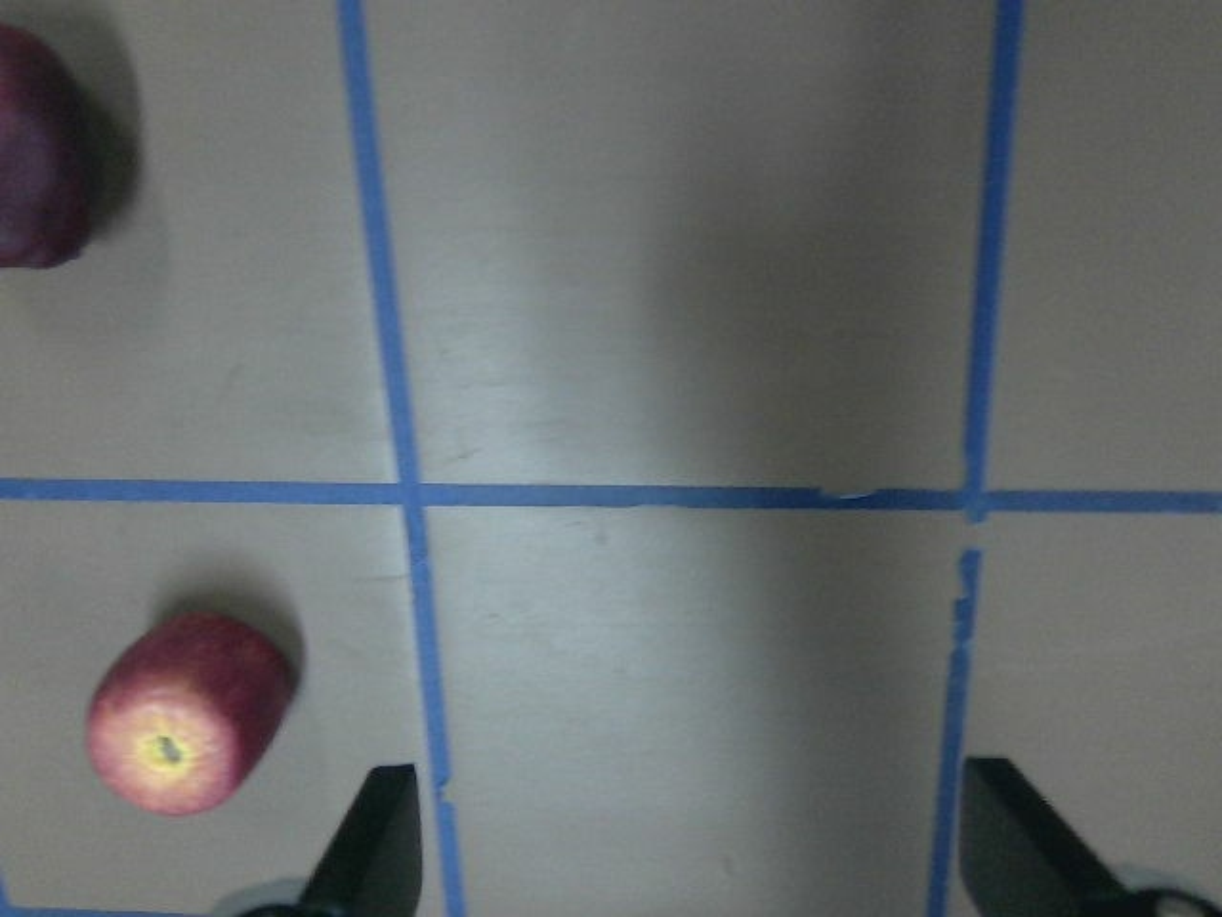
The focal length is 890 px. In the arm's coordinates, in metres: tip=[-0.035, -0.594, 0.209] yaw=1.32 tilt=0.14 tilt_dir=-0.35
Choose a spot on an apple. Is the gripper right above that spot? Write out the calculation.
Apple: at (188, 707)
Where the gripper would land: (655, 467)
Offset right in the picture ≈ -0.190 m
Offset up in the picture ≈ -0.084 m
Picture right, in the arm's axes = (cos(yaw), sin(yaw)) = (cos(1.32), sin(1.32)) = (0.248, 0.969)
Picture up, in the arm's axes = (-sin(yaw), cos(yaw)) = (-0.969, 0.248)
Move = offset right × picture right + offset up × picture up = -0.190 × (0.248, 0.969) + (-0.084) × (-0.969, 0.248) = (0.034, -0.205) m
New position = tip + move = (-0.035, -0.594) + (0.034, -0.205) = (-0.001, -0.799) m
Length of the move = √(0.034² + (-0.205)²) = 0.208 m
Lined up (within 0.02 m)? 0.208 ≥ 0.02, so no
